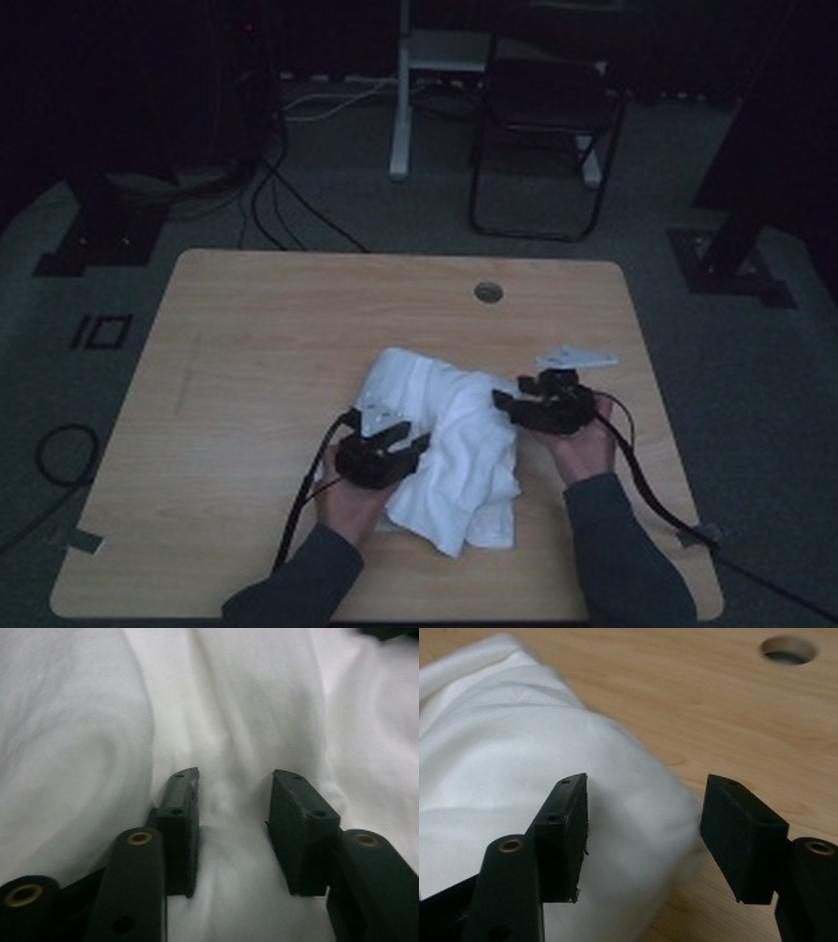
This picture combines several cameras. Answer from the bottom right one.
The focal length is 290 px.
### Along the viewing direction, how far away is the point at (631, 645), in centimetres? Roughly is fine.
~31 centimetres

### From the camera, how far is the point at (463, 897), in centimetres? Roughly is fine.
~6 centimetres

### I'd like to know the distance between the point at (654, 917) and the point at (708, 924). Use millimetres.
~29 millimetres

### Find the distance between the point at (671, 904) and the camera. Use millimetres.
~159 millimetres

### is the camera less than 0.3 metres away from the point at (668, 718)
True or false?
true

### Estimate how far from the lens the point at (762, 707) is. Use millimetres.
~237 millimetres

